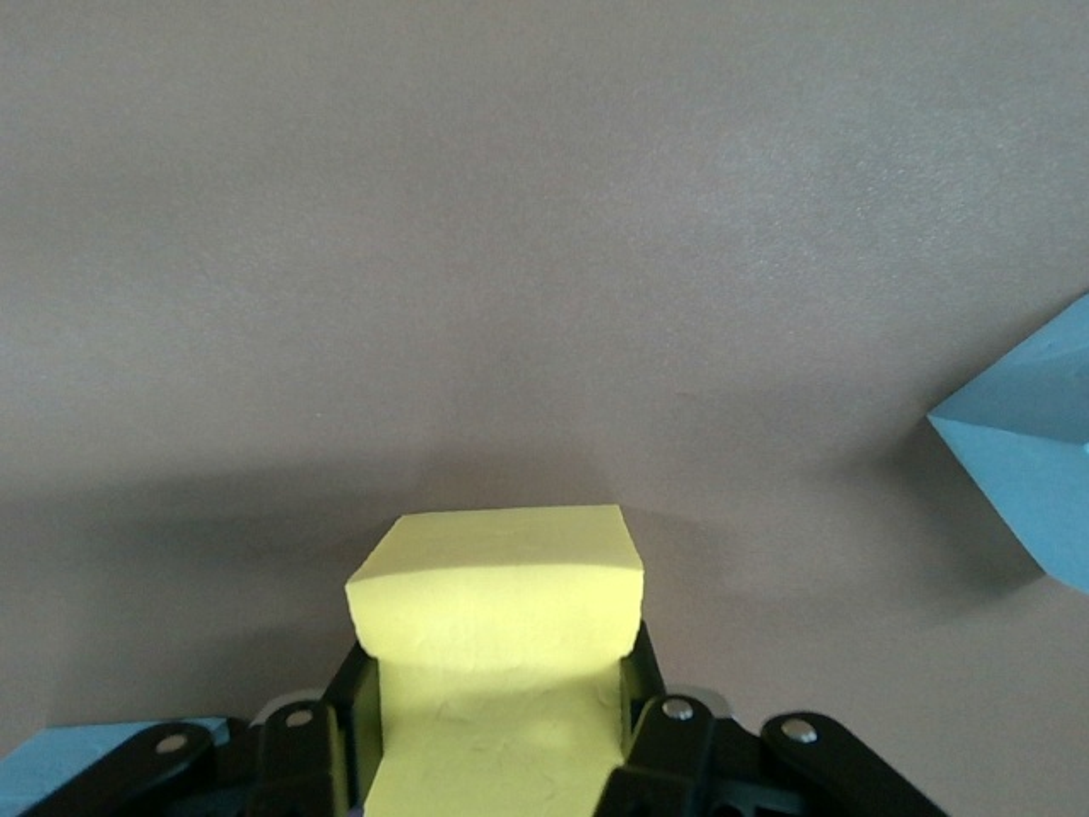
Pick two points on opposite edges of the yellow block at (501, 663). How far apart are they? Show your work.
Physical span ≈ 4.9 cm
Endpoints: (379, 668), (617, 660)
Span in the image = √((617 - 379)² + (668 - 660)²) = 238 px
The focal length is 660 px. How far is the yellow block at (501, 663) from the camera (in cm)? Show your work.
Depth = focal length × physical span / span in the image = 660 × 4.9 / 238 = 13.6 cm
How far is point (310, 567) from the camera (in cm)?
19.6
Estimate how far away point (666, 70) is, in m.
0.18
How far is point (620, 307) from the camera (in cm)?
18.5
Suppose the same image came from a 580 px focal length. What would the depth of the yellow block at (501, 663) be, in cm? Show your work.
Depth = focal length × physical span / span in the image = 580 × 4.9 / 238 = 11.9 cm
